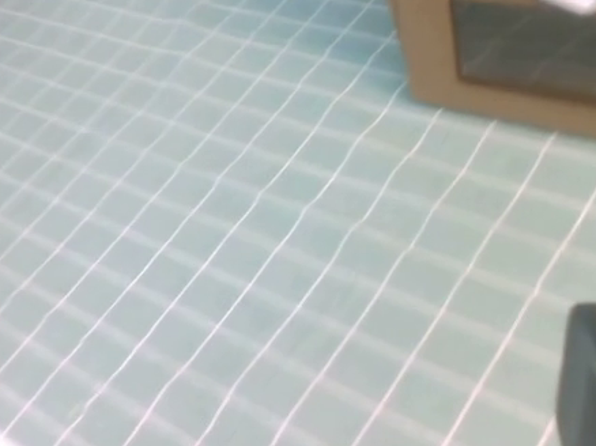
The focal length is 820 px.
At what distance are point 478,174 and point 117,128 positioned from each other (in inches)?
14.04

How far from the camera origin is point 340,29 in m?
0.778

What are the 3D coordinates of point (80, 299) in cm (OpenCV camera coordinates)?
(-17.1, 6.1, 65.5)

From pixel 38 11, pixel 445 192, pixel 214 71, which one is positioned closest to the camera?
pixel 445 192

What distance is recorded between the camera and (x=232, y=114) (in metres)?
0.747

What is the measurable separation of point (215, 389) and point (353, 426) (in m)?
0.103

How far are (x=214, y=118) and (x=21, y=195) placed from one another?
192 mm

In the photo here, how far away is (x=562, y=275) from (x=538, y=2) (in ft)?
0.583

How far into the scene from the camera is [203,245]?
2.140 ft

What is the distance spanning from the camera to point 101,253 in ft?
2.236

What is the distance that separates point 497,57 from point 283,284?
225 millimetres

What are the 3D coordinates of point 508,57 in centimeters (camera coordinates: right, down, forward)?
(14.8, -11.7, 57.9)

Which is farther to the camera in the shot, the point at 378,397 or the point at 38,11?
the point at 38,11

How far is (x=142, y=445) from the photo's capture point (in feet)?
1.813

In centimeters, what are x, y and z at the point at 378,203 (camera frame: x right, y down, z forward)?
(6.2, -1.5, 62.5)

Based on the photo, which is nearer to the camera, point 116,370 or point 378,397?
point 378,397

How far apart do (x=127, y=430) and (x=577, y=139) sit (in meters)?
0.382

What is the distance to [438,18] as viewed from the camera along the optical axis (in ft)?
1.927

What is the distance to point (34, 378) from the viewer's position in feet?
2.024

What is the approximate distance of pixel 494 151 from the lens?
24.51 inches

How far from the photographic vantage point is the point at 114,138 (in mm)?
778

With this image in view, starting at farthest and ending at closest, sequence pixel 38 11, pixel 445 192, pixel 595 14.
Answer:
pixel 38 11 → pixel 445 192 → pixel 595 14

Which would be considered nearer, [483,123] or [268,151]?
[483,123]
